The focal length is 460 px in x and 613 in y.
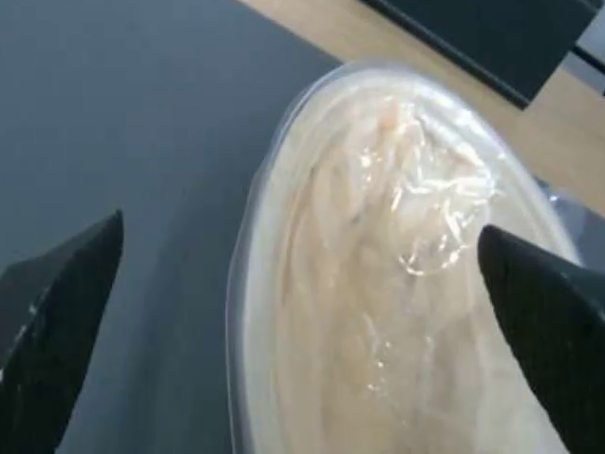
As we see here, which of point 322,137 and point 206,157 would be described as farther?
point 206,157

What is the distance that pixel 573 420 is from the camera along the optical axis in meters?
0.100

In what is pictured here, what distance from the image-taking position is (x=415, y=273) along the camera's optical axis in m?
0.228

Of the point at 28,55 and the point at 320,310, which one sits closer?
the point at 320,310

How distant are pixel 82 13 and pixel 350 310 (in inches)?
7.77

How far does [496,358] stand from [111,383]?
0.522ft

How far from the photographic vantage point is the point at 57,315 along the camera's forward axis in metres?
0.089

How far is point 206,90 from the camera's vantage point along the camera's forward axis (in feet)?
0.898

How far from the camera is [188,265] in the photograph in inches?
8.19

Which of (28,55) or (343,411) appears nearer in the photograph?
(343,411)

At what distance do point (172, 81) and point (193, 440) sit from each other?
0.159 m

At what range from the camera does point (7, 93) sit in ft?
0.686

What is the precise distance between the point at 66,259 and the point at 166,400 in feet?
0.299

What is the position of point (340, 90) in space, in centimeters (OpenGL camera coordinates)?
(1.5, 4.3, -19.9)

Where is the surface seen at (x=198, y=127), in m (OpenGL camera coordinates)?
(-0.058, 0.041, -0.254)

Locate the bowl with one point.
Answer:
[398,345]

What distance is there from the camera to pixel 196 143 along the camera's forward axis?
0.813 feet

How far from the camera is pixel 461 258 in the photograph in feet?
0.749
